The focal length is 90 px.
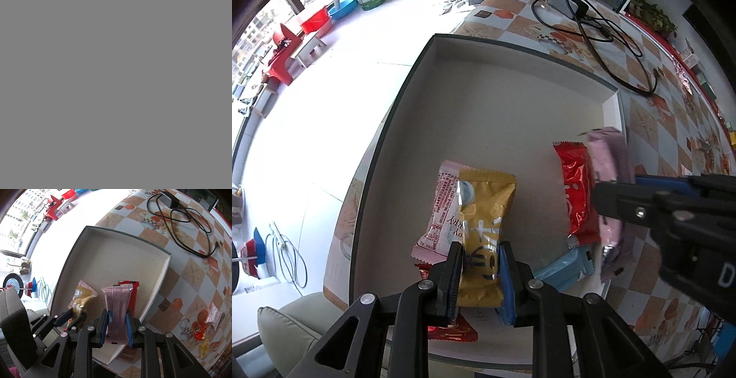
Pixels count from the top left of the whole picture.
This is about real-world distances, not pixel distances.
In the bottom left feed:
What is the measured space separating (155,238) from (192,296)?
0.19 meters

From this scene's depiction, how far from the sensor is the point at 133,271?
0.674ft

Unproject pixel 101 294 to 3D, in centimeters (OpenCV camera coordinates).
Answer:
(-3.7, 1.6, 21.9)

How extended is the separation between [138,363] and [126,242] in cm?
35.5

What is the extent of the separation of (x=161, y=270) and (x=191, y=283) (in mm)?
99

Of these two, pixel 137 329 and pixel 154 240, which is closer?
pixel 137 329

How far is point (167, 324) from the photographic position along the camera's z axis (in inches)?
7.50

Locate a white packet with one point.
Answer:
(215, 317)

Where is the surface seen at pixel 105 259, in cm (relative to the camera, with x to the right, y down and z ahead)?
(-2.7, -7.3, 21.9)

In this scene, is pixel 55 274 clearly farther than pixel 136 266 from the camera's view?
Yes

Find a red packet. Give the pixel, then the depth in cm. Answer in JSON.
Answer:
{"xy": [134, 296], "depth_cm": 17.9}

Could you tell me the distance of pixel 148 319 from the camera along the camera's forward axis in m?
0.20

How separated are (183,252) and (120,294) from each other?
217 millimetres

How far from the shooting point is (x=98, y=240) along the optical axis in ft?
0.73

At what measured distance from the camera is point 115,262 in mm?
214

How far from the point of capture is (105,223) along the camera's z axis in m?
0.23

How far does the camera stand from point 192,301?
174 mm

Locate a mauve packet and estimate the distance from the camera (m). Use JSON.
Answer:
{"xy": [117, 299], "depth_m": 0.112}

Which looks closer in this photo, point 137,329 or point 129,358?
point 137,329

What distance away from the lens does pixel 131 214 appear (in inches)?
8.22
